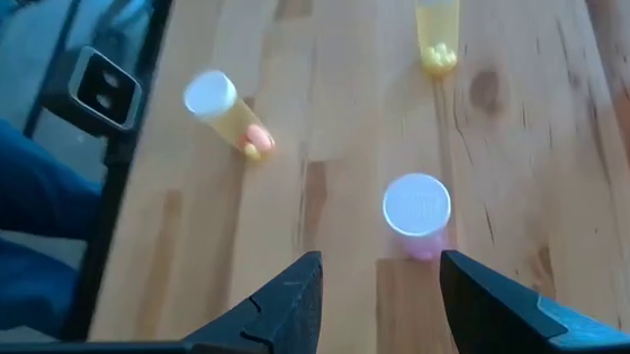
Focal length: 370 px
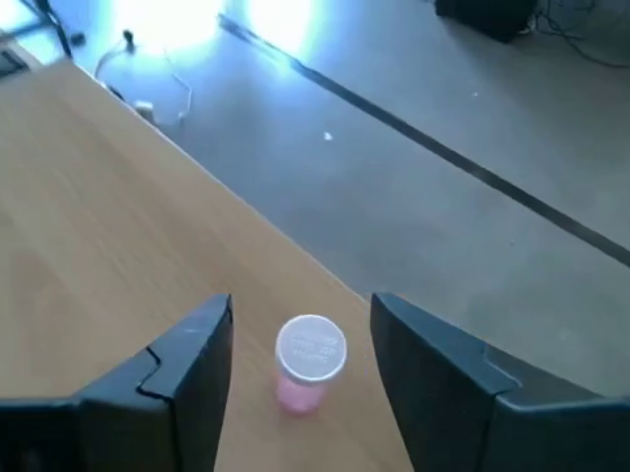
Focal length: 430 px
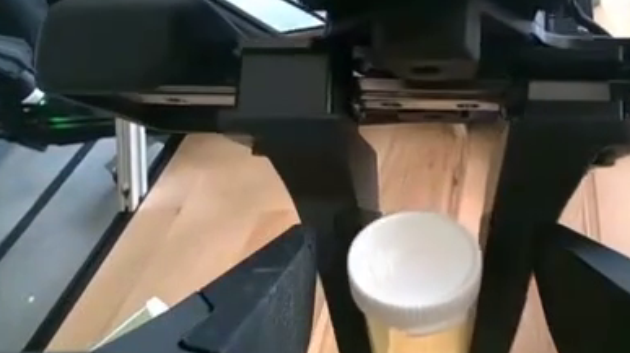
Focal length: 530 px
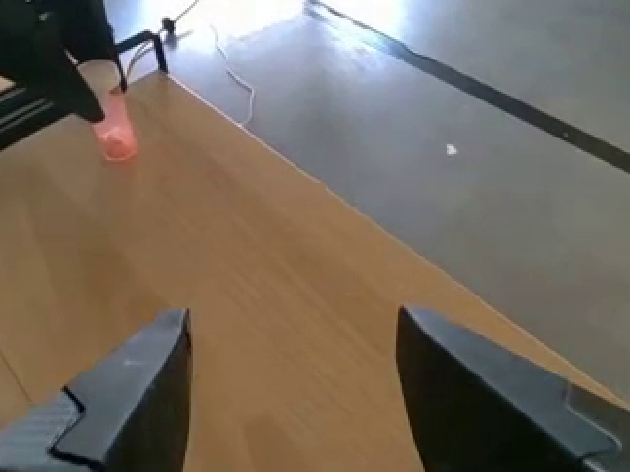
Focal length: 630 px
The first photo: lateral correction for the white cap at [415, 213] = right
